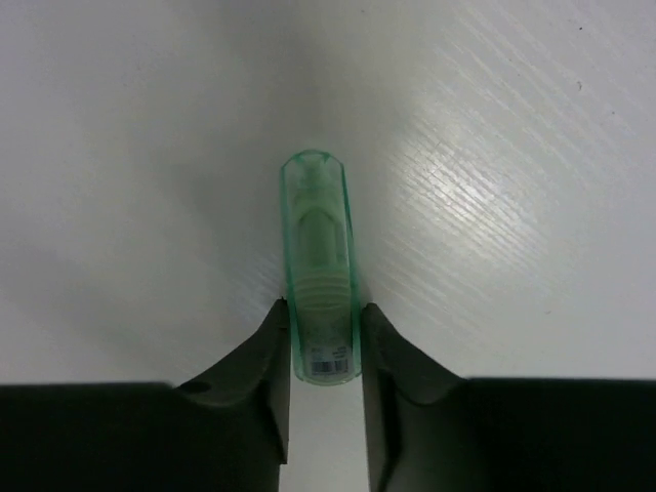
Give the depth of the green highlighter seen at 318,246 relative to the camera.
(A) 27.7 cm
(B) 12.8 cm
(B) 12.8 cm
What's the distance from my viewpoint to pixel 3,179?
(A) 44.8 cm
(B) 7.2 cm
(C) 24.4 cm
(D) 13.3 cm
(D) 13.3 cm
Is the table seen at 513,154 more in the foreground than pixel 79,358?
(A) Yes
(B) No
(A) Yes
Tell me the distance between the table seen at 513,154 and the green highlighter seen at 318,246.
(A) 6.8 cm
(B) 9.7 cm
(A) 6.8 cm
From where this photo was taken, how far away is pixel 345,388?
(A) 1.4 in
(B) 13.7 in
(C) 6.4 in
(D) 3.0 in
(C) 6.4 in
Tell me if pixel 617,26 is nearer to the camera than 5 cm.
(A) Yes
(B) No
(B) No
